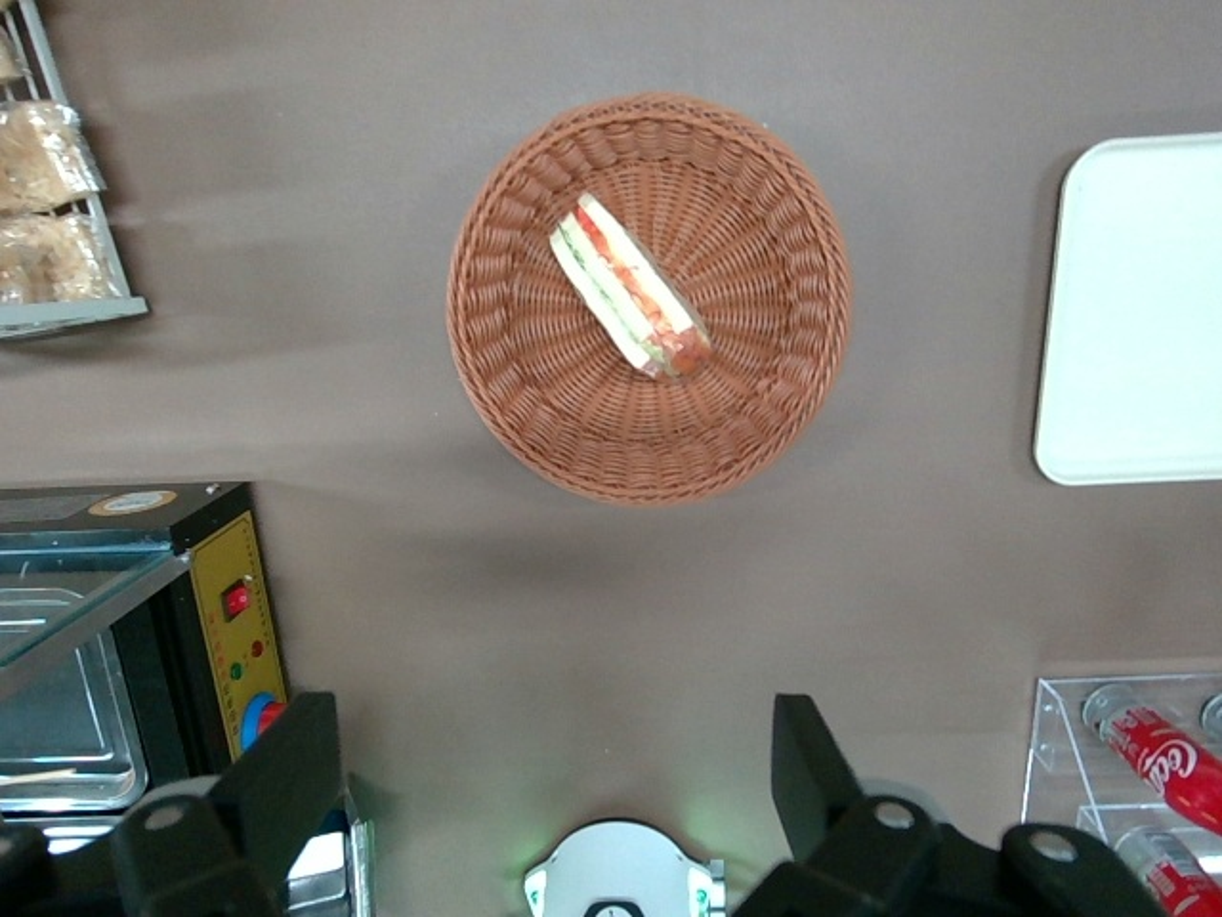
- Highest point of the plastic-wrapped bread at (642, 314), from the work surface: 134 mm
